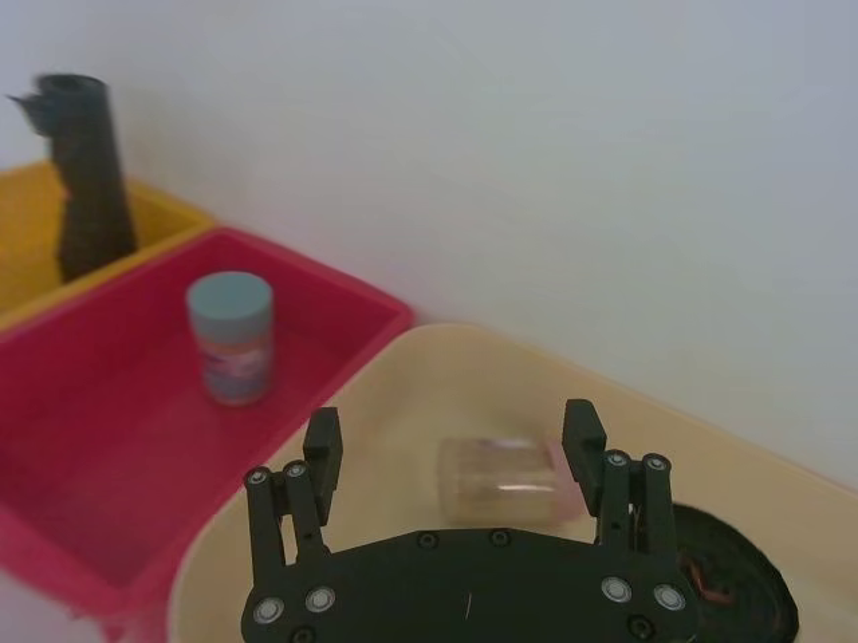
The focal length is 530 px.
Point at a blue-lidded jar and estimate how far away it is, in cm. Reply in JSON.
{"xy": [231, 304], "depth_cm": 31.4}
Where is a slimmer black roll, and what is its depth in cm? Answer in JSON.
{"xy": [67, 110], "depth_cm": 32.5}
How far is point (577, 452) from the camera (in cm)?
15.9
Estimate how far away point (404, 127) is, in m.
0.310
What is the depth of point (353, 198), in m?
0.354
